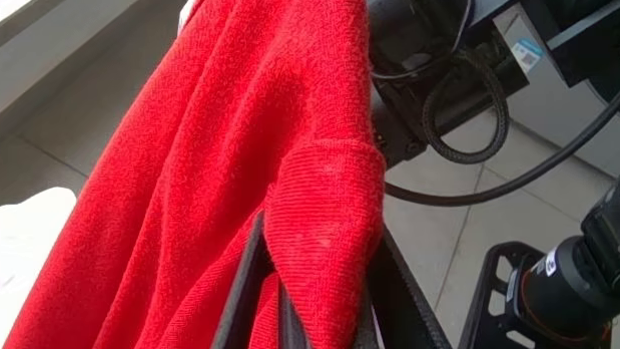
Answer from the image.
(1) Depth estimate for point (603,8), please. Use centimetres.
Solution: Its depth is about 30.1 cm.
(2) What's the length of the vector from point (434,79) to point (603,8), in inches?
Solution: Around 3.2 in, point to point.
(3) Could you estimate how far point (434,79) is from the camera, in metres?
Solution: The depth is 0.346 m.
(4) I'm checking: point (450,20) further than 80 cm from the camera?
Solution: no
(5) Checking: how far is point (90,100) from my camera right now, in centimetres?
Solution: I'd estimate 129.0 cm.
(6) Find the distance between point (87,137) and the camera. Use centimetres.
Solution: Around 122.9 cm.
